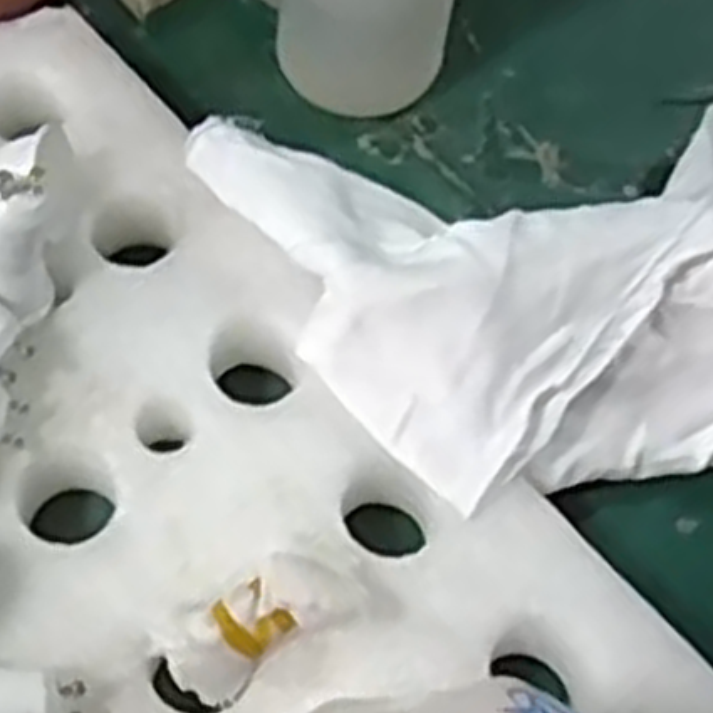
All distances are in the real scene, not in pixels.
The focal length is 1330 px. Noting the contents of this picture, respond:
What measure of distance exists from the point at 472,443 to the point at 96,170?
14.7 centimetres

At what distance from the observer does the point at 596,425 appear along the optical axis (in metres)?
0.417

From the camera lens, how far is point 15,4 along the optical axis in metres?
0.491

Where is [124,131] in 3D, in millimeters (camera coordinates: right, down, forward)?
(-75, -73, 430)

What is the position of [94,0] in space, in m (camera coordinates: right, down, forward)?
(-0.100, -0.136, 0.504)

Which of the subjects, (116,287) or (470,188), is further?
(470,188)

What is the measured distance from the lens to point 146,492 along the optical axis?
38.0cm

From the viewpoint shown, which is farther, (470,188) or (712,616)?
(470,188)

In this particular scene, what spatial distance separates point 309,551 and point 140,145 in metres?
0.148

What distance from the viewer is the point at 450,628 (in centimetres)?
36.9

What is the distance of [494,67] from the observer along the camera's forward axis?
20.19 inches

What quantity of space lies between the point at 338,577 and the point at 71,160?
15.9 cm

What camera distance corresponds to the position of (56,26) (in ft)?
1.486

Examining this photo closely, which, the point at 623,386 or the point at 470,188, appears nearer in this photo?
the point at 623,386

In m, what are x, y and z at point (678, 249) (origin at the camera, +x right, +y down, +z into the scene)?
(0.100, -0.034, 0.421)

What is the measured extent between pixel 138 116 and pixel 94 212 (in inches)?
1.46

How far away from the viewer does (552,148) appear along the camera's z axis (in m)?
0.494

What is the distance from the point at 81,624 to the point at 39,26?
0.694 ft

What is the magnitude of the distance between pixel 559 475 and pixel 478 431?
0.036m

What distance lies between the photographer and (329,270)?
39.9 cm

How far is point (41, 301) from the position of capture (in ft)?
1.300
